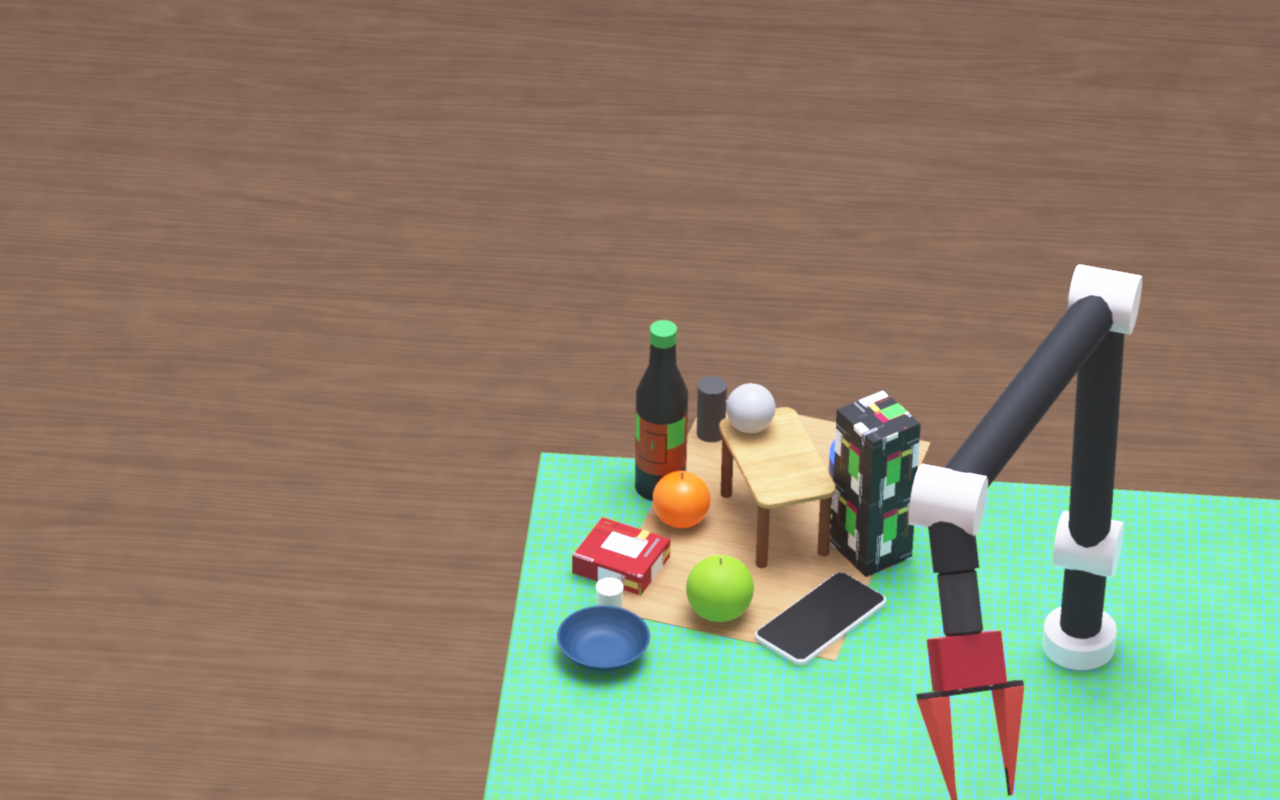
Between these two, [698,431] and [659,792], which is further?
[698,431]

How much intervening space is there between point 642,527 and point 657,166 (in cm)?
222.9

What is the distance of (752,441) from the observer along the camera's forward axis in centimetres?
522.9

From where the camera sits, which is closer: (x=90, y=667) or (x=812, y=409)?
(x=90, y=667)

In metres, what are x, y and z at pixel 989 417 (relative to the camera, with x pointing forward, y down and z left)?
(4.609, 0.018, -0.353)

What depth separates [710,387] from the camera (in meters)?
5.353

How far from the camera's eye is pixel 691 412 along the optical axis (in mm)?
6928

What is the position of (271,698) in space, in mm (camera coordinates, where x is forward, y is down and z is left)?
(6412, 419, 517)

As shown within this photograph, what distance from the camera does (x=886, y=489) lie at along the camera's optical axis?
16.846 feet

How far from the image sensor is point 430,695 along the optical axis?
642.1 centimetres

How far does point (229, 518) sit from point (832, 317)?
1.033 meters

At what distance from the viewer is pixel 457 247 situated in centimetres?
725.1

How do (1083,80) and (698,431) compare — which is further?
(1083,80)

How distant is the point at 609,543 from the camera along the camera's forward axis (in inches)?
204.64

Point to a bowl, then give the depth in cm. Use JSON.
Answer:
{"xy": [603, 637], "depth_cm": 511.0}

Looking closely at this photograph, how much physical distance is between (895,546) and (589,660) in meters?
0.387

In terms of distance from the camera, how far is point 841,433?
513.3cm

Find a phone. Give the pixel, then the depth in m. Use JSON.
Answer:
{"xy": [820, 618], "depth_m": 5.131}

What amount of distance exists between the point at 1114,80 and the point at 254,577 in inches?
73.70
